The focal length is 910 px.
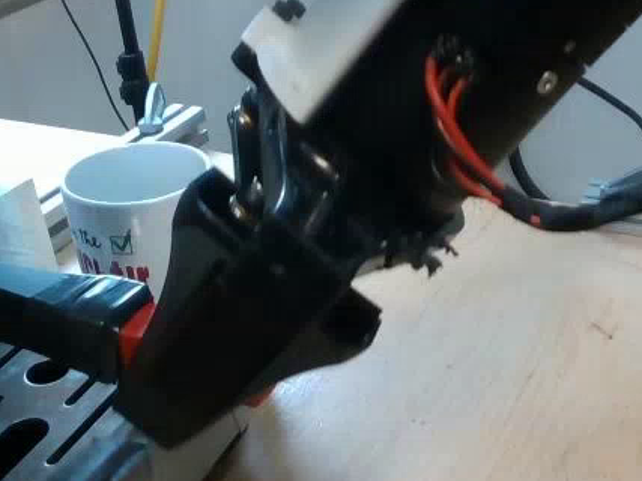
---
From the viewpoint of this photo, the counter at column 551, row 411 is 45.7 centimeters away.
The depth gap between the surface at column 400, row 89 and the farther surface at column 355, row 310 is 3.5 centimeters.
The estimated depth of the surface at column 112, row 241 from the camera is 49.3 centimeters.
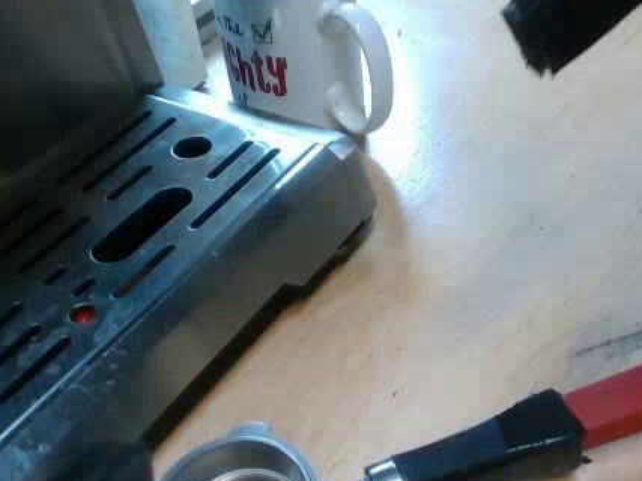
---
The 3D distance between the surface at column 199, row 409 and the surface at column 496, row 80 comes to 30.4 centimeters.
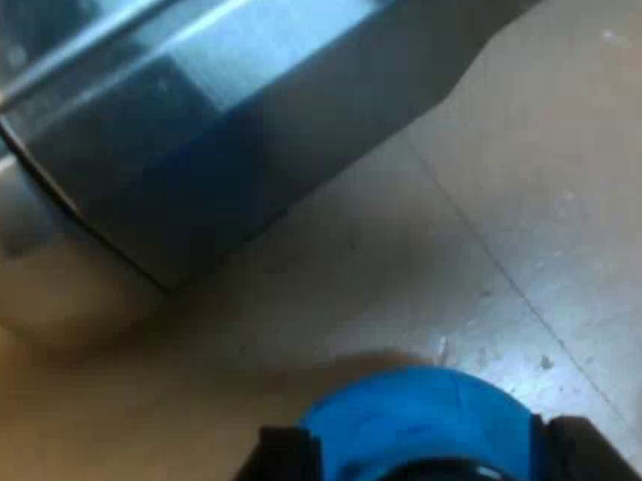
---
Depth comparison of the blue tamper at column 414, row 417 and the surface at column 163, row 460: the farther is the surface at column 163, row 460.
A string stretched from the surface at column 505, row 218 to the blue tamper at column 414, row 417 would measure 5.3 centimeters.
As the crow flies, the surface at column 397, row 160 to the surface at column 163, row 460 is 6.8 centimeters.
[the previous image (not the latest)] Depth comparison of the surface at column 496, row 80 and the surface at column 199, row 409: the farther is the surface at column 496, row 80.
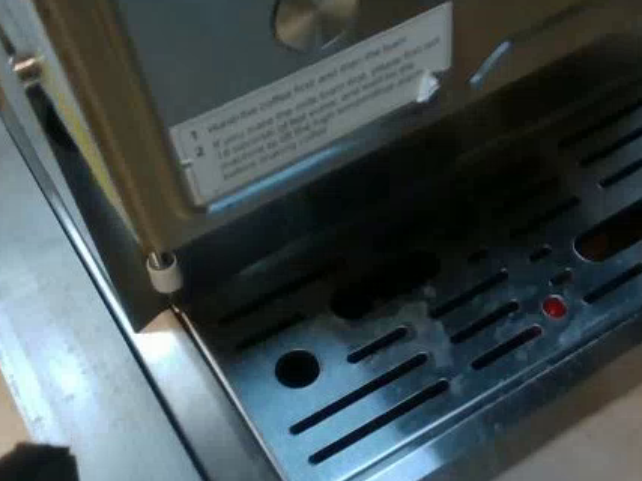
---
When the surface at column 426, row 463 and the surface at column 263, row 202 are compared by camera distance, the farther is the surface at column 426, row 463.
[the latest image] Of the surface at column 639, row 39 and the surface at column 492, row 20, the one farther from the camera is the surface at column 639, row 39.
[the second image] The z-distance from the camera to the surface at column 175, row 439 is 38.4 centimeters.
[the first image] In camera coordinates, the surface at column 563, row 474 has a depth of 41.8 centimeters.
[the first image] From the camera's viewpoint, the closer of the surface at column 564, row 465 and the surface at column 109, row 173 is the surface at column 564, row 465.
